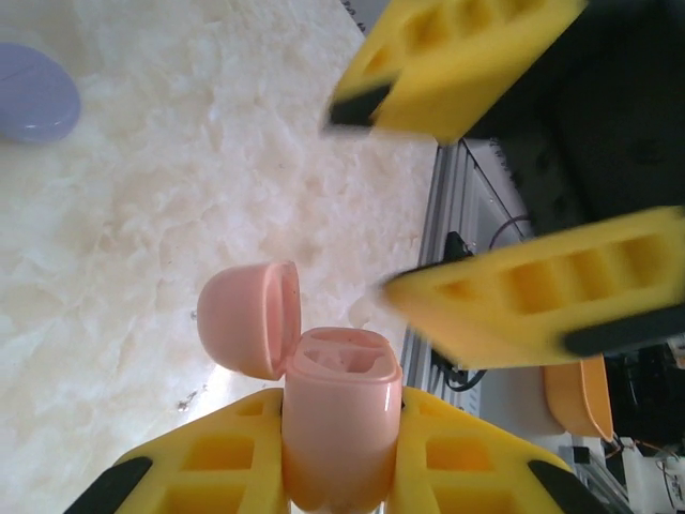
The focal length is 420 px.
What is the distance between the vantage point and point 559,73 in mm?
121

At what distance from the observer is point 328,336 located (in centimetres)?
8.8

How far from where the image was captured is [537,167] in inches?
5.64

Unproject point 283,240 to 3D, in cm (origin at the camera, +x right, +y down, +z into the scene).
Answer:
(-4.2, -1.6, 33.7)

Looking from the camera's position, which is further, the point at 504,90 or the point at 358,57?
the point at 504,90

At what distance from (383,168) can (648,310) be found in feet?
1.383

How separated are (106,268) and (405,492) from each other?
0.718 ft

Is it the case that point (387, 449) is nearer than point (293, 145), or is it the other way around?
point (387, 449)

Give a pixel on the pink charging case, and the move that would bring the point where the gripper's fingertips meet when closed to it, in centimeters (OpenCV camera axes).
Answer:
(337, 429), offset (0.0, -0.7, -2.6)

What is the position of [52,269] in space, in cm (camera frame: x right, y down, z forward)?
(-14.2, 0.4, 21.0)

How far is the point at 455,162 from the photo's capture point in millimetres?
666

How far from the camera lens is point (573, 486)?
6.2cm

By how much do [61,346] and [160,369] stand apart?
0.053m

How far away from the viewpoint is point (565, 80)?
127 mm

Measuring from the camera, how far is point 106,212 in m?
0.237

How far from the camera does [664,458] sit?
3.254ft

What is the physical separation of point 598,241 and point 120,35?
0.303 metres

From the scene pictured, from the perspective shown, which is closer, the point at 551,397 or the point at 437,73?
the point at 437,73
